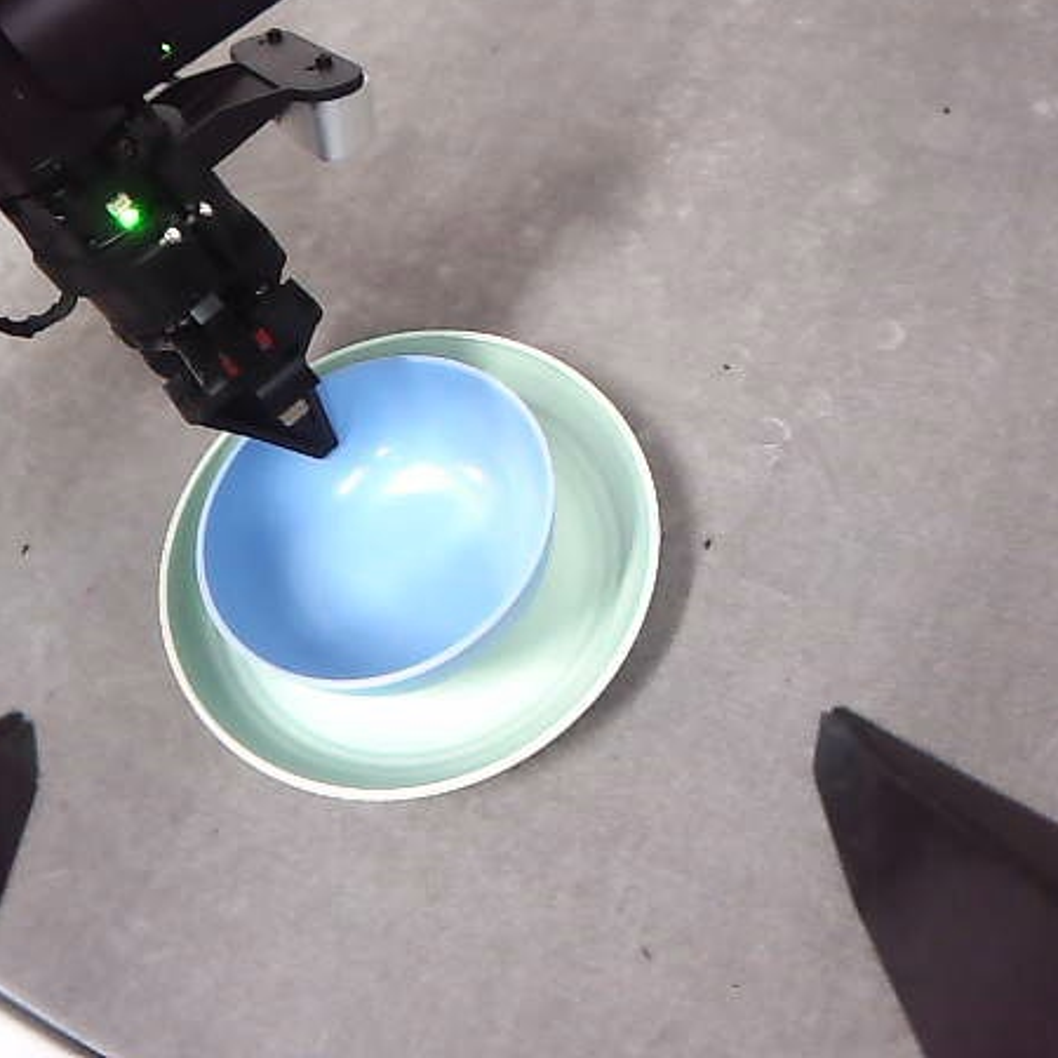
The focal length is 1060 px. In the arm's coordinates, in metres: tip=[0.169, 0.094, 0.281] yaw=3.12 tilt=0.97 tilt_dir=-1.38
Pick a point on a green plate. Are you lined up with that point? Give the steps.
Green plate: at (431, 739)
Spot straight below the gripper: (656, 1019)
Error right in the picture: about -0.073 m
Error up in the picture: about 0.093 m
Picture right, in the arm's axes = (cos(yaw), sin(yaw)) = (cos(3.12), sin(3.12)) = (-1.000, 0.022)
Picture up, in the arm's axes = (-sin(yaw), cos(yaw)) = (-0.022, -1.000)
Move = error right * picture right + error up * picture up = -0.073 * (-1.000, 0.022) + 0.093 * (-0.022, -1.000) = (0.071, -0.095) m
Target = tip + move = (0.169, 0.094) + (0.071, -0.095) = (0.240, -0.001) m
Length of the move = sqrt(0.071^2 + (-0.095)^2) = 0.119 m
Lined up (within 0.02 m)? 0.119 >= 0.02, so no
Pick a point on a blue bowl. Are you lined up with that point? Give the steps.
Blue bowl: at (356, 565)
Spot straight below the gripper: (656, 1019)
Error right in the picture: about -0.101 m
Error up in the picture: about 0.164 m
Picture right, in the arm's axes = (cos(yaw), sin(yaw)) = (cos(3.12), sin(3.12)) = (-1.000, 0.022)
Picture up, in the arm's axes = (-sin(yaw), cos(yaw)) = (-0.022, -1.000)
Move = error right * picture right + error up * picture up = -0.101 * (-1.000, 0.022) + 0.164 * (-0.022, -1.000) = (0.097, -0.166) m
Target = tip + move = (0.169, 0.094) + (0.097, -0.166) = (0.266, -0.072) m
Length of the move = sqrt(0.097^2 + (-0.166)^2) = 0.192 m
Lined up (within 0.02 m)? 0.192 >= 0.02, so no
